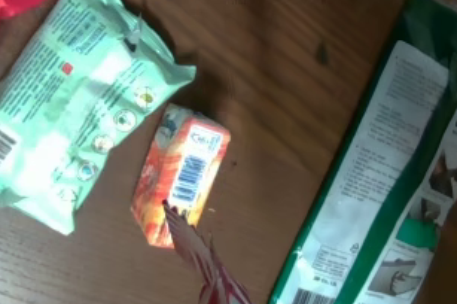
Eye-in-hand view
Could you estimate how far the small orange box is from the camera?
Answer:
26 cm
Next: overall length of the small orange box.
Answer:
8 cm
